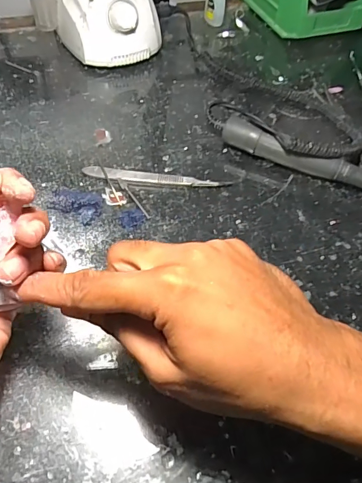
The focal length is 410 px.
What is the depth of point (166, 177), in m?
0.377
